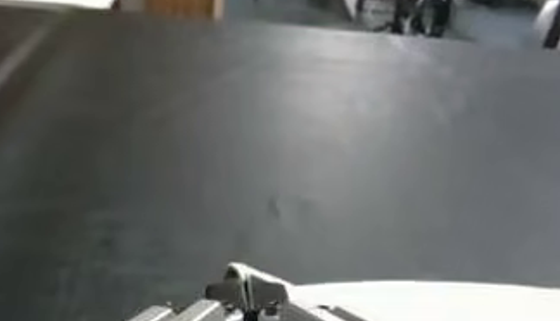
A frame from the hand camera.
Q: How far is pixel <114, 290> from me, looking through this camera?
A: 23.7cm
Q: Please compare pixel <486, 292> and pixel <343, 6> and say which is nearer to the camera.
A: pixel <486, 292>
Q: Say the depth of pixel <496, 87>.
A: 48.0cm
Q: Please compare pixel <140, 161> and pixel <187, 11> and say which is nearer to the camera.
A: pixel <140, 161>
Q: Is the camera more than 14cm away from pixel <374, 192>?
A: yes
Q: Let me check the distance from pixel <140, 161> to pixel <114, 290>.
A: 10.1cm
